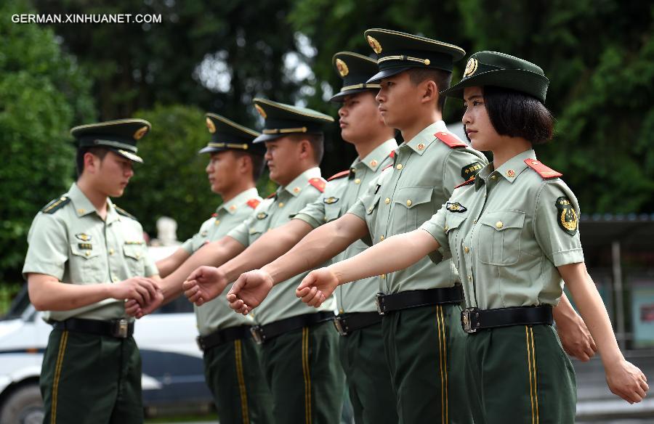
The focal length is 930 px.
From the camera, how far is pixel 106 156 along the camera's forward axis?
543cm

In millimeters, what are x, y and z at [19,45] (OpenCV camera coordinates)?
(-5223, -2831, 15852)

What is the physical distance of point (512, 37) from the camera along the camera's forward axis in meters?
15.9

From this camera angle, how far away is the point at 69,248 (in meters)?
5.10

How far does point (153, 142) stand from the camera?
51.9 feet

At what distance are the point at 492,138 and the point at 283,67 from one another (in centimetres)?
2064

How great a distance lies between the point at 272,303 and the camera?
5102mm

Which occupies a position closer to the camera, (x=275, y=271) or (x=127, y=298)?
(x=275, y=271)

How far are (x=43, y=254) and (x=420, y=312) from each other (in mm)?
2223

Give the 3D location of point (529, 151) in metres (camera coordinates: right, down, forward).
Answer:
(0.73, -0.22, 3.35)

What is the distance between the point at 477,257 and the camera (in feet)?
10.7

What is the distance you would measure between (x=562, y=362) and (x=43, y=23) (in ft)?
60.0

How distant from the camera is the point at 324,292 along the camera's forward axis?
3.21 metres

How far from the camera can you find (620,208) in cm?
1557

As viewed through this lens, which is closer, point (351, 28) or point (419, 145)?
point (419, 145)

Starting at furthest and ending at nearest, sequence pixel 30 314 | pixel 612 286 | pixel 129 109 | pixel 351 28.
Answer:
pixel 129 109, pixel 351 28, pixel 612 286, pixel 30 314

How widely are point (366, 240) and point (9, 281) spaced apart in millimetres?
12088

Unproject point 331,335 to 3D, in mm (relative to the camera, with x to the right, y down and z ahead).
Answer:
(26, 668, 5062)

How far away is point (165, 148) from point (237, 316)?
10.4 metres

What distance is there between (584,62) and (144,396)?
10105 mm

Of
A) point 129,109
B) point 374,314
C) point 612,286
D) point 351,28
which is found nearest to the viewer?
point 374,314

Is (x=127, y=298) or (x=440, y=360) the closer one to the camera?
(x=440, y=360)

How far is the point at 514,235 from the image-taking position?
10.4ft
